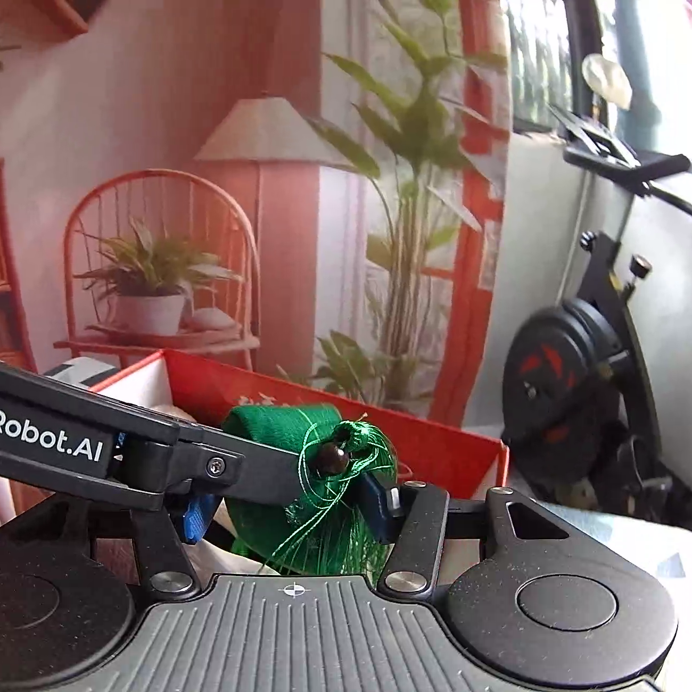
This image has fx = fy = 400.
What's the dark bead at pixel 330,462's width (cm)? Something like 1.1cm.
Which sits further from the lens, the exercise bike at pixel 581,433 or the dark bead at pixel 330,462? That would be the exercise bike.
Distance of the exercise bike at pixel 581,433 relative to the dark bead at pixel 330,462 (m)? That's roughly 0.945m.
